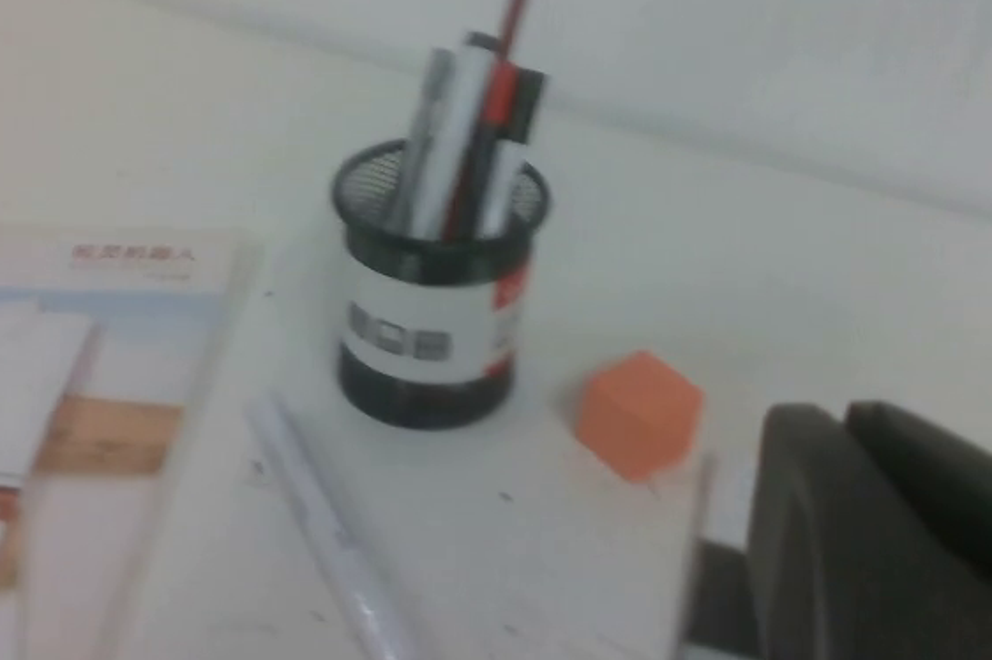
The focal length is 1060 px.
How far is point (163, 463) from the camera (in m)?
0.451
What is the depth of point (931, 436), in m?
0.103
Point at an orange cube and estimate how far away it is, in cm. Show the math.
Location: (641, 412)
Edge pixels: (593, 376), (685, 453)
Size in pixels = √((685 − 593)² + (453 − 376)²) = 120 px
Physical size ≈ 5.1 cm
Depth = focal length × physical size / size in pixels = 1060 × 5.1 / 120 = 45.0 cm
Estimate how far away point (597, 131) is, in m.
0.732
